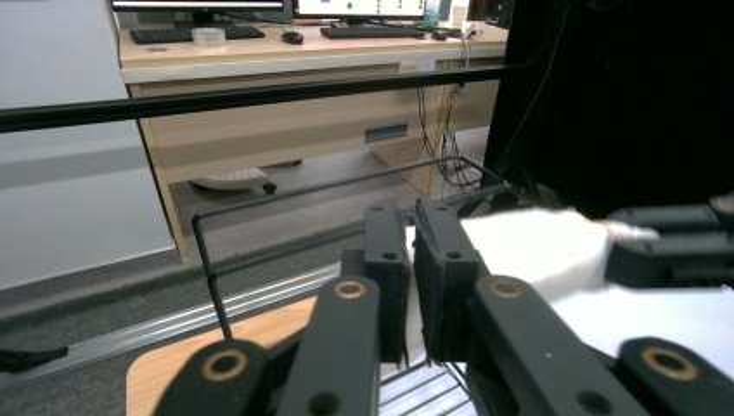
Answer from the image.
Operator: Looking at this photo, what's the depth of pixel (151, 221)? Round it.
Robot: 1.3 m.
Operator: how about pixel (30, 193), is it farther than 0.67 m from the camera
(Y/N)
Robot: Y.
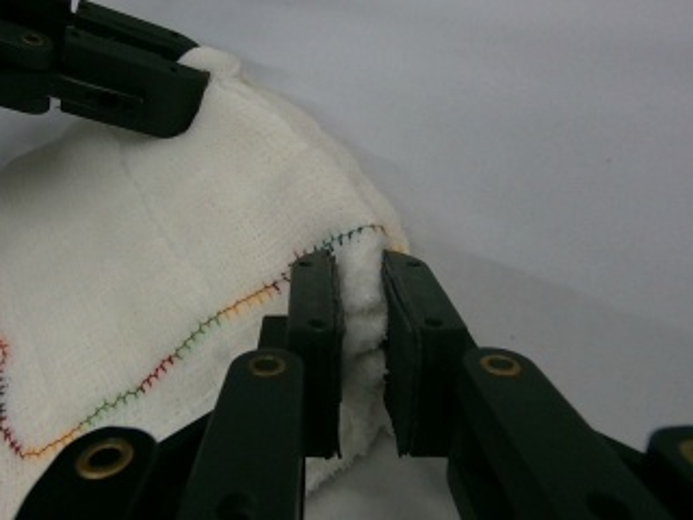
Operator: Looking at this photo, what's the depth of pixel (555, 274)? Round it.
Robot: 0.1 m.
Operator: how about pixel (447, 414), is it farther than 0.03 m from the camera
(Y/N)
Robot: Y.
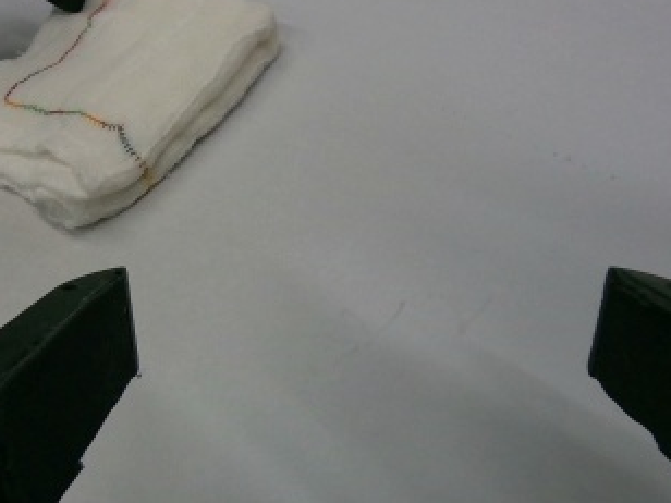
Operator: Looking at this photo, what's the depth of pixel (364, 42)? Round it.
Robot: 0.2 m.
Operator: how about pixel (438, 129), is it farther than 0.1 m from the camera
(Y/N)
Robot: Y.
